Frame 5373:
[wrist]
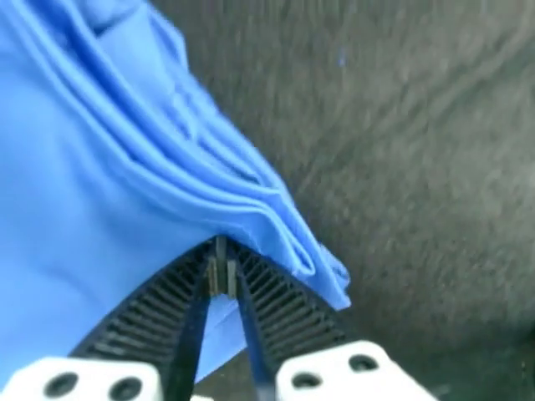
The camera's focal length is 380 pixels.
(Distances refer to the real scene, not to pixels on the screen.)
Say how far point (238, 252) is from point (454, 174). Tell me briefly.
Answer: approx 7 centimetres
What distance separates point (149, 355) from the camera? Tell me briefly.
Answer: Depth: 8 centimetres.
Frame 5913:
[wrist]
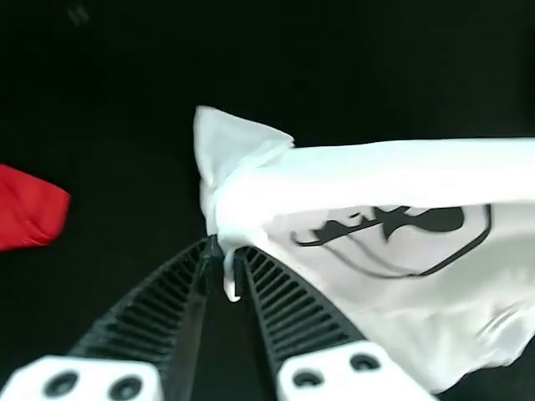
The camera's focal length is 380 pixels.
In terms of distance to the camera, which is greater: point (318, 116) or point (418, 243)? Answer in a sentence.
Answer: Point (318, 116) is further away.
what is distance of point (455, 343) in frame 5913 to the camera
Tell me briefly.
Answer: Roughly 25 centimetres from the viewpoint.
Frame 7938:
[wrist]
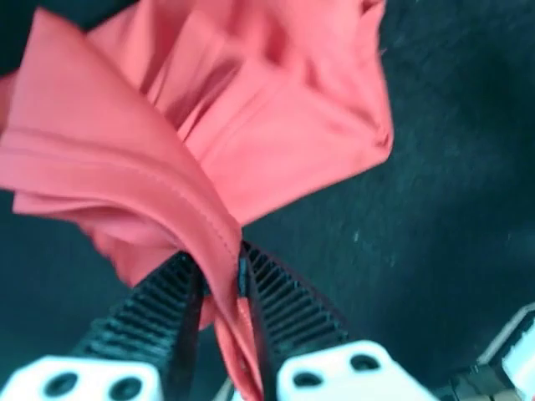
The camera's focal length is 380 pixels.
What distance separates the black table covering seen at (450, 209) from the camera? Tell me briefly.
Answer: Close to 22 centimetres.
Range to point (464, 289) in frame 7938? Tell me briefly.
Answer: Roughly 23 centimetres from the viewpoint.
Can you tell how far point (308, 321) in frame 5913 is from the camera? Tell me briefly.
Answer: Roughly 9 centimetres from the viewpoint.
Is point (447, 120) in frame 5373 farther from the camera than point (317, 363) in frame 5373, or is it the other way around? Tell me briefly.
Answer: Point (447, 120) in frame 5373, by depth.
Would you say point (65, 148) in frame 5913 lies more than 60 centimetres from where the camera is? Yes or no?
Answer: no
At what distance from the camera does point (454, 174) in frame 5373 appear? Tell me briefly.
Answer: Approximately 12 centimetres.
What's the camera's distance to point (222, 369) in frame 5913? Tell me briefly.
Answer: Roughly 31 centimetres.
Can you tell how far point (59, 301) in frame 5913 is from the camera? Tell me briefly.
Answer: Roughly 33 centimetres.
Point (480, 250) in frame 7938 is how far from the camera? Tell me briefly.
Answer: Approximately 23 centimetres.
